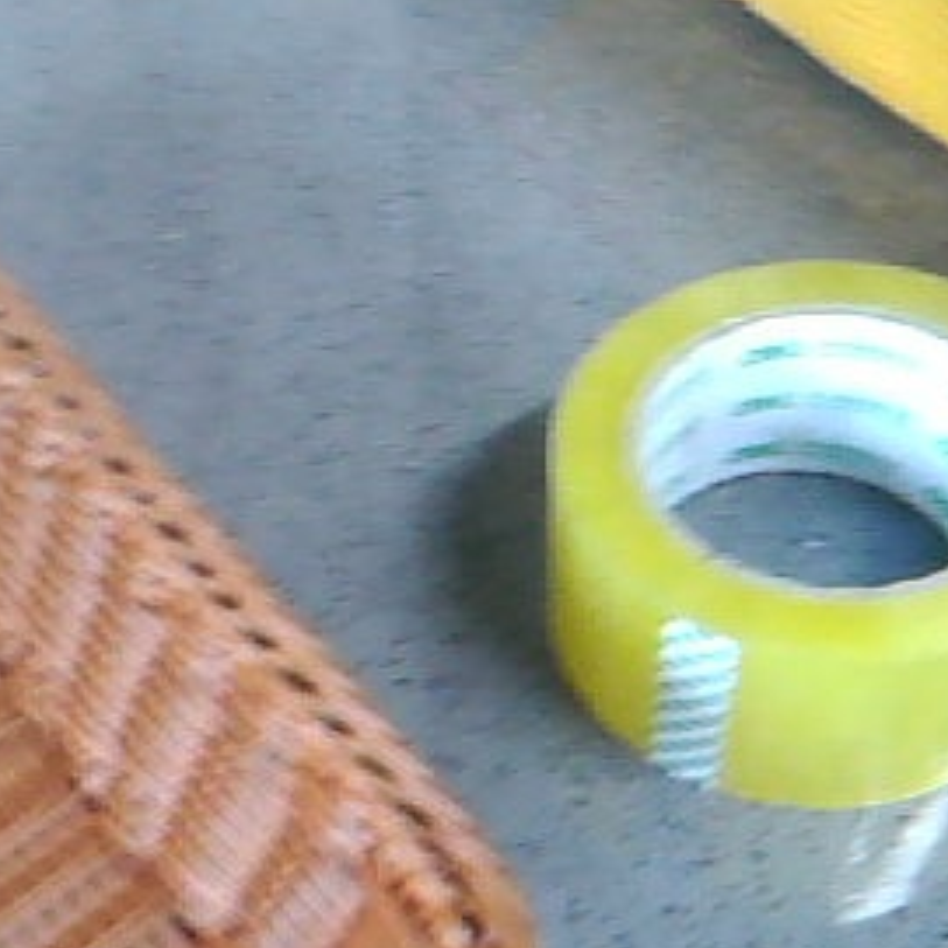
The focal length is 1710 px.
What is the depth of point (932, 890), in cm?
32.7
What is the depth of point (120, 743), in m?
0.33
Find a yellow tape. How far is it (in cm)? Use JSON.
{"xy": [774, 690], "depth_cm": 31.6}
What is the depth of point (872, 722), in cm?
31.8
